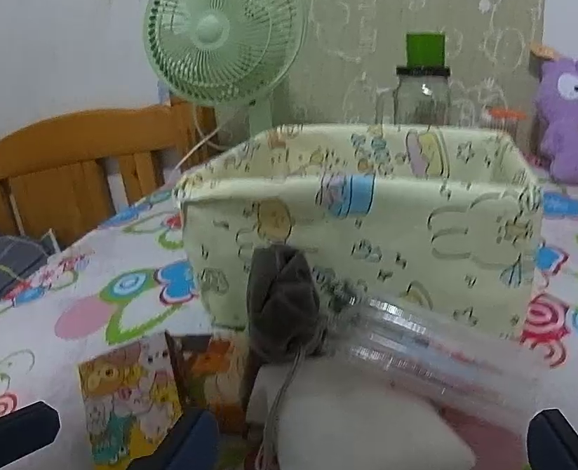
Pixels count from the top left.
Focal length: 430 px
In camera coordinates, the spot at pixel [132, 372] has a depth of 17.9 cm.
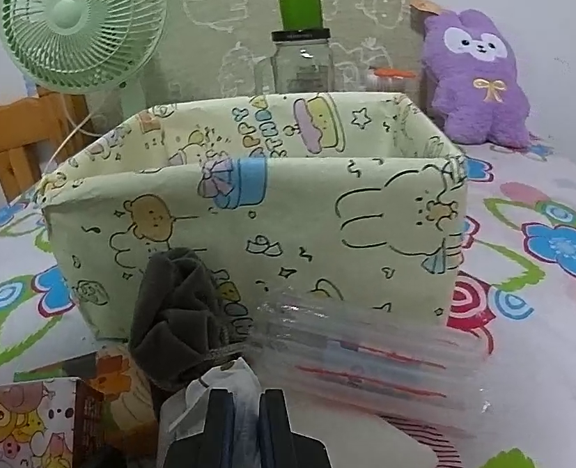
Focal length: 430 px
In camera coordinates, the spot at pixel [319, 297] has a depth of 19.1 cm.
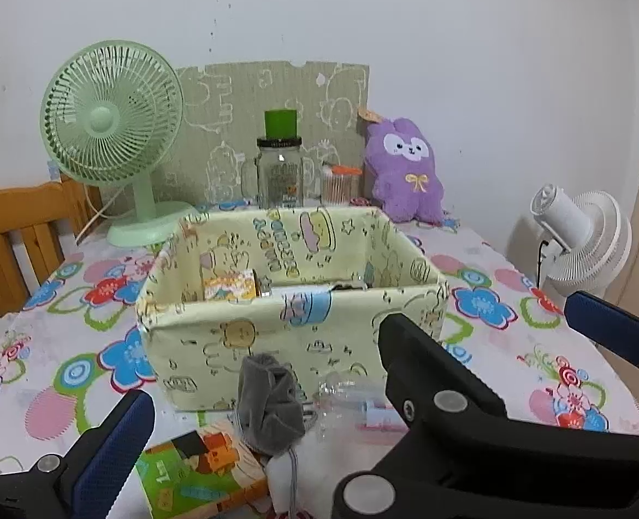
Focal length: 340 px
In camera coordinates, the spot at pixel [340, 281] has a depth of 35.2 cm.
